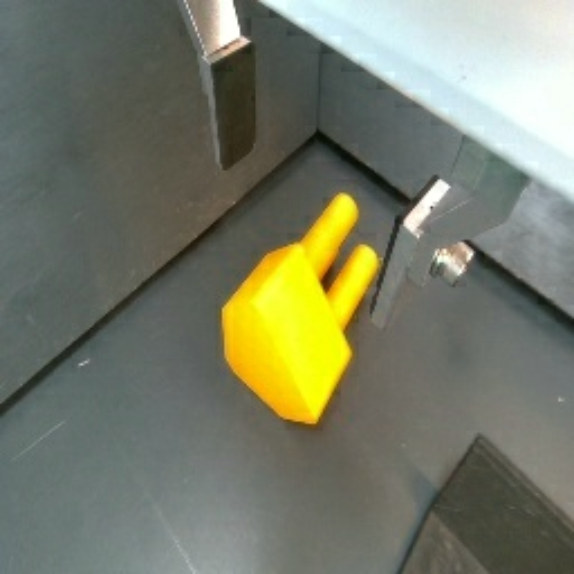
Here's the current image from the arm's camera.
What's the z-distance of the point at (68, 478) from the camera (mm)? Tell me briefly. -> Roughly 196 millimeters from the viewpoint.
What distance separates the point at (41, 84) from the camera (mm)? Tell me briefly. -> 210 millimeters from the camera.
Would you say the point at (382, 258) is behind the point at (256, 501), depth-wise, from the camera's view? True or false? -> true
Say the depth of the point at (543, 292). Measure in mm. Tell me briefly. -> About 245 millimeters.
Measure the straight-line distance from the point at (543, 292) to the point at (256, 501). Measure in mm. Answer in a sentence. -> The distance is about 223 millimeters.
What distance is the point at (124, 422) from the camera at (mm)? Answer in a sentence. -> I'd say 211 millimeters.
please estimate depth for the point at (256, 503)
Measure in mm. Answer in a sentence. -> The depth is 193 millimeters.
What's the distance between the point at (382, 258) and the point at (68, 478) (mm)? Tell me briefly. -> 234 millimeters or so.
